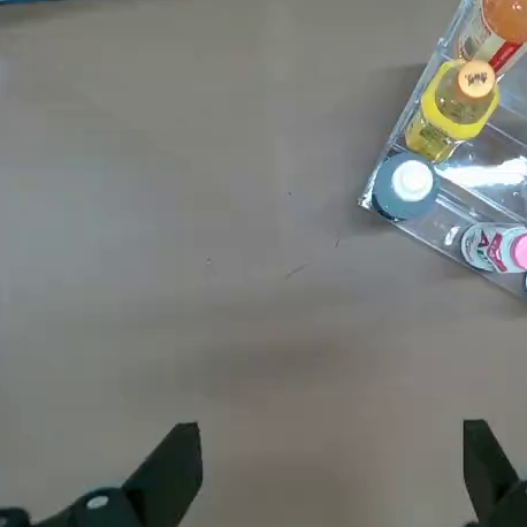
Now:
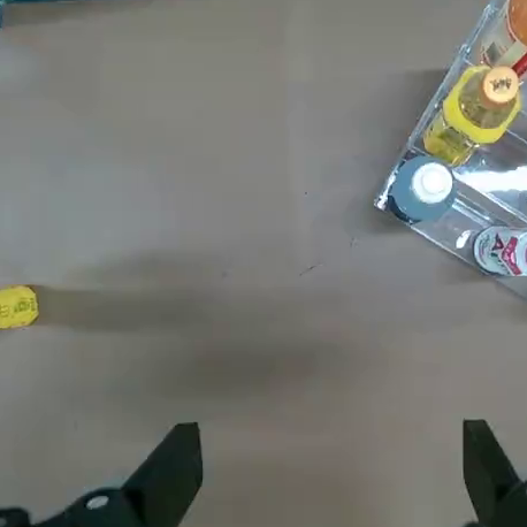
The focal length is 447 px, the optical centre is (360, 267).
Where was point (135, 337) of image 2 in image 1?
[120, 344]
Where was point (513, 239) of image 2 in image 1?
[498, 236]
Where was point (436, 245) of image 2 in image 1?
[423, 243]
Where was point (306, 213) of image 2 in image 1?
[290, 214]
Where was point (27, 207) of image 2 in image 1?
[5, 215]
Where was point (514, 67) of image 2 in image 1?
[491, 60]
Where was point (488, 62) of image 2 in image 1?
[466, 56]
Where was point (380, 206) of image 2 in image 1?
[365, 205]
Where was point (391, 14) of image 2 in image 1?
[371, 9]
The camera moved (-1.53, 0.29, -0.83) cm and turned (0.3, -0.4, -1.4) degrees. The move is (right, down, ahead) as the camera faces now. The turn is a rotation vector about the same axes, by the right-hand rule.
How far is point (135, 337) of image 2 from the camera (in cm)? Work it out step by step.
Same point in image 1: (120, 344)
Lens distortion: small
Corrected for the turn = (120, 344) rotated by (-0.3, 0.4, 1.4) degrees = (122, 340)
Disparity in x = 122 − 135 = -13 px
Pixels from centre = 122 − 360 = -238 px
Depth = (focal length × move right − pixels from centre × move ahead) ÷ disparity = (447 × (-1.53) − (-238) × (-0.83)) ÷ (-13) = (-683.91 − 197.54) ÷ (-13) = -881.45 ÷ (-13) = 67.8 cm
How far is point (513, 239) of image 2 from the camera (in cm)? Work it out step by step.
Same point in image 1: (498, 236)
Lens distortion: small
Corrected for the turn = (498, 236) rotated by (-0.3, 0.4, 1.4) degrees = (502, 242)
Disparity in x = 502 − 513 = -11 px
Pixels from centre = 502 − 360 = 142 px
Depth = (focal length × move right − pixels from centre × move ahead) ÷ disparity = (447 × (-1.53) − 142 × (-0.83)) ÷ (-11) = (-683.91 − (-117.86)) ÷ (-11) = -566.05 ÷ (-11) = 51.5 cm
